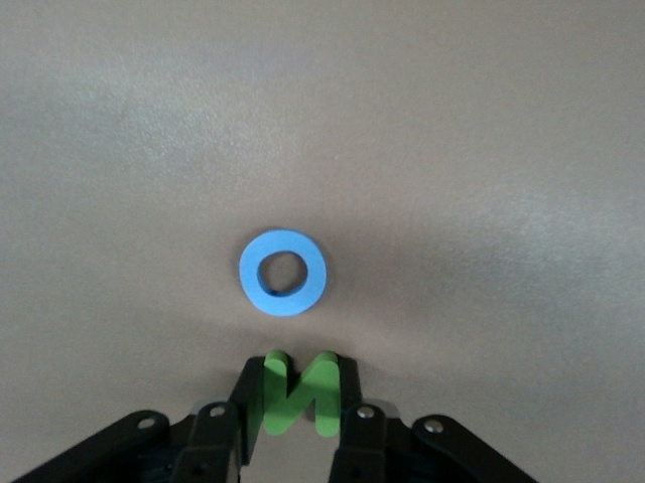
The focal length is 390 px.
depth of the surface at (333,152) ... 14.6 cm.
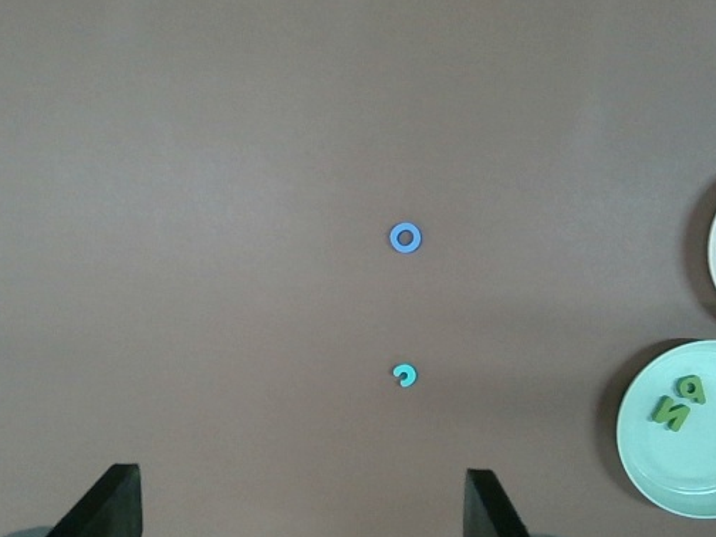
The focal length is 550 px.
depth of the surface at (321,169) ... 61.3 cm.
